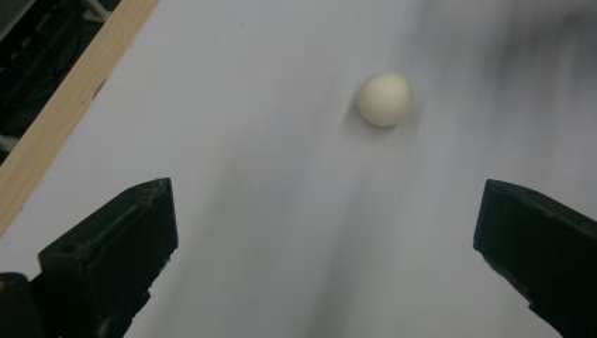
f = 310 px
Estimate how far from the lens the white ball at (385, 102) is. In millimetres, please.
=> The depth is 217 millimetres.
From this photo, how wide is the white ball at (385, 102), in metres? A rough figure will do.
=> About 0.04 metres across.
